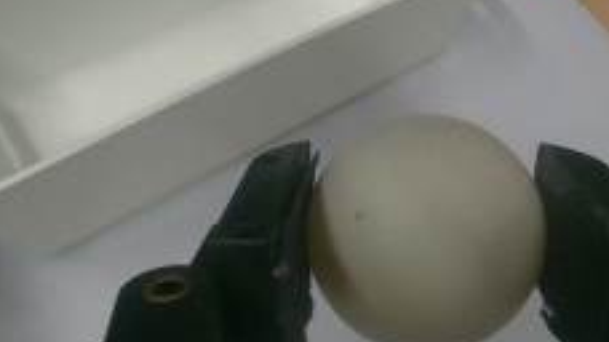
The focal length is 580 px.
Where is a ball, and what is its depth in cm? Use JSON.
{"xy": [423, 231], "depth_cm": 8.0}
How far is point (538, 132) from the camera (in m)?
0.350
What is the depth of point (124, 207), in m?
0.273
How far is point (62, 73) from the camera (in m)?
0.308
